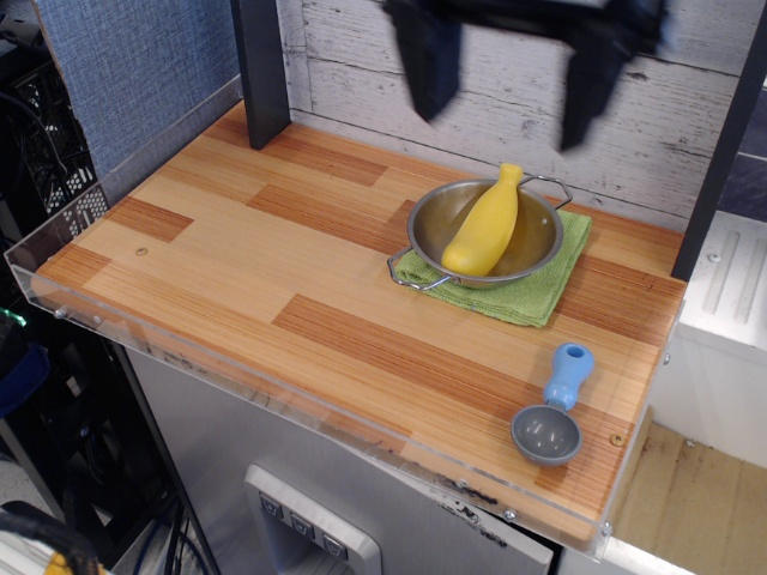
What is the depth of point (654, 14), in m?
0.224
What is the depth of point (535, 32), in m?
0.244
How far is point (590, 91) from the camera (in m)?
0.239
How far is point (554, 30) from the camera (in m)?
0.240
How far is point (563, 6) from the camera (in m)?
0.238
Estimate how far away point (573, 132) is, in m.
0.255
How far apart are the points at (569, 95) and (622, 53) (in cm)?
2.1
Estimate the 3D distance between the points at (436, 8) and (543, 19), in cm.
3.9
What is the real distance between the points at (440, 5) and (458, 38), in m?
0.028
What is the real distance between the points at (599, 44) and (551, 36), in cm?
2.2
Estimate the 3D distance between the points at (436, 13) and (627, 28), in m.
0.067
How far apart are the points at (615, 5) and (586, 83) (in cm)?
2.5
